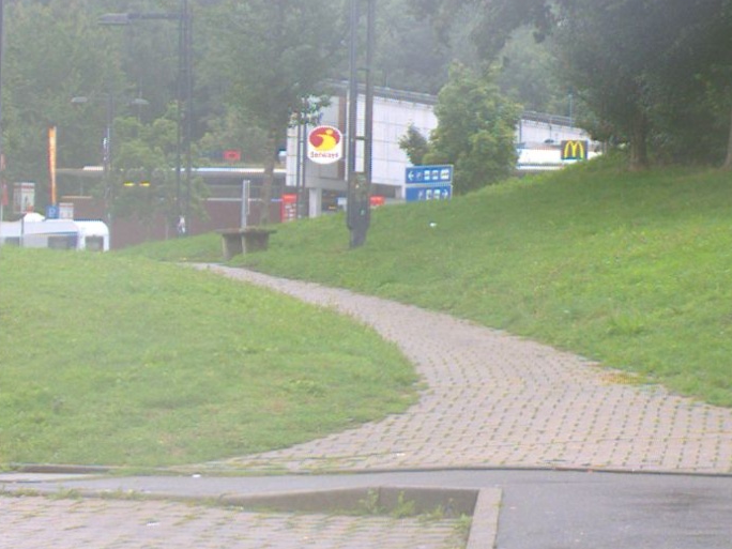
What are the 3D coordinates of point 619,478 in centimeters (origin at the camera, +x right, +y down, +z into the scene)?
(137, 110, 1993)

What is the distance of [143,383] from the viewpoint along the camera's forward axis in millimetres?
25581

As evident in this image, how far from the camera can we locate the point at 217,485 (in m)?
20.3

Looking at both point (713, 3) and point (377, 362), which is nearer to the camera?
point (377, 362)

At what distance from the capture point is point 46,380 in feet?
85.1

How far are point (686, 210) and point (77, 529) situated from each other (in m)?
25.0

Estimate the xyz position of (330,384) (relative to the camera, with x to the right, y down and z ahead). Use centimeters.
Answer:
(-25, 75, 2522)

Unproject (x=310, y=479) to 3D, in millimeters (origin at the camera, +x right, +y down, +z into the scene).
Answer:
(-311, 1156, 20797)

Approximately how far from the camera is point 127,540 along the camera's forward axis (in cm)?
1821

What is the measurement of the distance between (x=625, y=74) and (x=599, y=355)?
24712 mm

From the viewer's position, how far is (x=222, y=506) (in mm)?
19691

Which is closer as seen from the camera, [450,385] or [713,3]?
[450,385]

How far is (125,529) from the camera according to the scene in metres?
18.8

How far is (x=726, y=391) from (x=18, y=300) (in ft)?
20.1

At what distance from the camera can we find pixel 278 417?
24257 millimetres

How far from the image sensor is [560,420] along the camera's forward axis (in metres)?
23.9

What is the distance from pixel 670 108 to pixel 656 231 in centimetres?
1480

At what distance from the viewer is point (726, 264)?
34.0 meters

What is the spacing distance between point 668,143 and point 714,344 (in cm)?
2568

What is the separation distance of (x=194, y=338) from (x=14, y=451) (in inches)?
156
